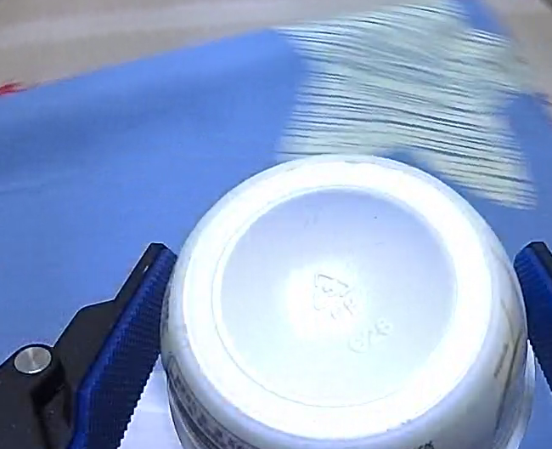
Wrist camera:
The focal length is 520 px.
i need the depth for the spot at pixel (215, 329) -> 96 millimeters
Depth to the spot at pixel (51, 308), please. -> 250 millimeters
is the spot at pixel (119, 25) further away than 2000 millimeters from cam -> no
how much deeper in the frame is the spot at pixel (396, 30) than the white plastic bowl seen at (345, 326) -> 245 millimeters
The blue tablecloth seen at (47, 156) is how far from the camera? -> 300 millimeters
